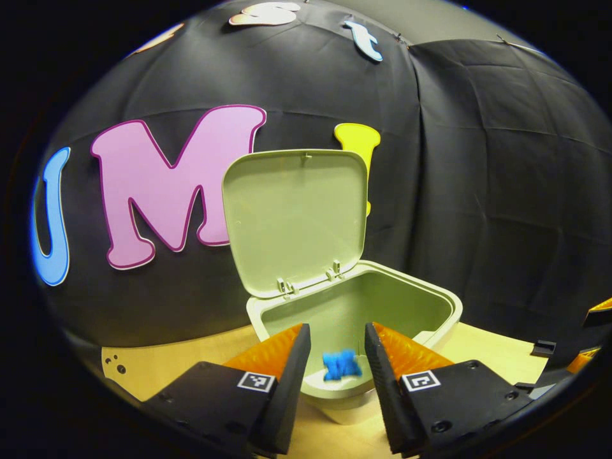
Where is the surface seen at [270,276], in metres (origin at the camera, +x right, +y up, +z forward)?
(-0.046, -0.067, 0.252)

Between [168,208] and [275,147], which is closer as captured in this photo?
[168,208]

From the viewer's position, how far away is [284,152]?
0.727ft

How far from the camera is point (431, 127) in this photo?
2.028ft

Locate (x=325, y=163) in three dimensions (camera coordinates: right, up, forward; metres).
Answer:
(0.024, 0.099, 0.256)

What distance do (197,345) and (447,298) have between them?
59.0 centimetres

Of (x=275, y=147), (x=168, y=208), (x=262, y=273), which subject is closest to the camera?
(x=262, y=273)

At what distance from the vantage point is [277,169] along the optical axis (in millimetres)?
227

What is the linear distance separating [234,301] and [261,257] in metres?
0.273

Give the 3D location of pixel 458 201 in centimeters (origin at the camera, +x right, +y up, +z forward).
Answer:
(56.3, 12.5, 60.5)

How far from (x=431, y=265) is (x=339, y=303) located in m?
0.625

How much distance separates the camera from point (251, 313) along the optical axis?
0.695 feet

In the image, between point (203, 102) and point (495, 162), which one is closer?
point (203, 102)

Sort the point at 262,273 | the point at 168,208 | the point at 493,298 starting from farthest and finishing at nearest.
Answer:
the point at 493,298 > the point at 168,208 > the point at 262,273

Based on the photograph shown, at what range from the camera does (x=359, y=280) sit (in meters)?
0.295

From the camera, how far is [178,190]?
30.8 centimetres

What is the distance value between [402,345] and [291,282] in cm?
19.1

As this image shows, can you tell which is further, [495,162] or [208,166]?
[495,162]

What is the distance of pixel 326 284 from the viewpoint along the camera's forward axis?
0.277 metres

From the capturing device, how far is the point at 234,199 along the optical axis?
21.1 centimetres

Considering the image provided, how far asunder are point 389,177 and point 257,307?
57.1 cm

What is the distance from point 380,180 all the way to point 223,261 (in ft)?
1.636

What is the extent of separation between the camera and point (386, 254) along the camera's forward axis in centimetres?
64.5
